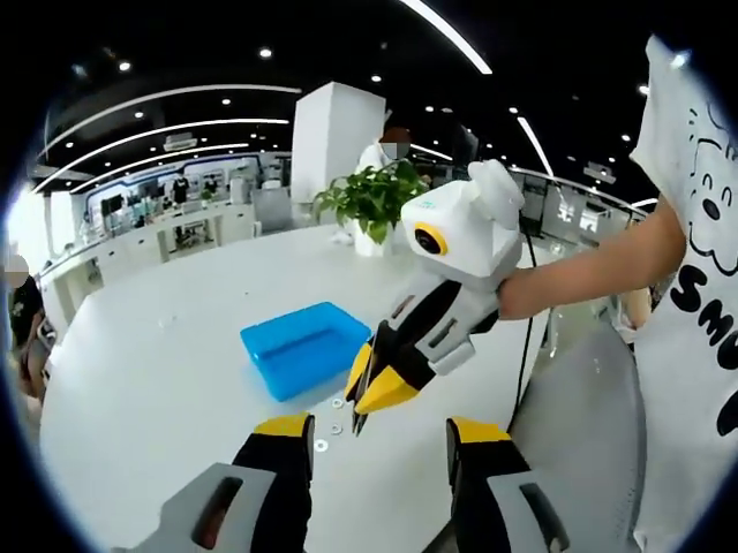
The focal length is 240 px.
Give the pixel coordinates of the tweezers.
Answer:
[359, 425]

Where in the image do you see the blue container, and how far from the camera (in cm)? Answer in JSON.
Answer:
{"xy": [306, 347], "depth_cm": 38.4}

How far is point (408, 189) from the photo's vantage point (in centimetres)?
70.9

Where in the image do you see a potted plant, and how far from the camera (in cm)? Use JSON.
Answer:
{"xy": [371, 199], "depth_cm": 68.2}

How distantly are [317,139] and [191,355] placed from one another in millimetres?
2908

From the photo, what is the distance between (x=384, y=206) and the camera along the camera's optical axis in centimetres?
69.4

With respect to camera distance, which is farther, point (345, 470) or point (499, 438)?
point (345, 470)

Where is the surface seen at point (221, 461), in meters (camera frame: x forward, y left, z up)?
(0.186, 0.185, -0.186)

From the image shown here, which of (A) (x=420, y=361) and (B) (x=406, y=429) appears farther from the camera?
(B) (x=406, y=429)

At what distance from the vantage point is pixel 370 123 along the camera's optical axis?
8.238ft

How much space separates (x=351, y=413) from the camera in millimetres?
285

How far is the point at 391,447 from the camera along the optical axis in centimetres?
24.4

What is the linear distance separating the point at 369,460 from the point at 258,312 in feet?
1.23

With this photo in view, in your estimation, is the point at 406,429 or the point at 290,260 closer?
the point at 406,429

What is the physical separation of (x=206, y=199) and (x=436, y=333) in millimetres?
4441

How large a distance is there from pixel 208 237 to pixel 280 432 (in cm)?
435.0

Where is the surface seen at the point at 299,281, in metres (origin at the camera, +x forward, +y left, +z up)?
(0.617, 0.222, 0.045)

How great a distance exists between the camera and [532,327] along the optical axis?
0.49 meters

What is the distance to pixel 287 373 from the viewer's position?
0.28m

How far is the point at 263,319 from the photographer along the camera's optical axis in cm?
44.7
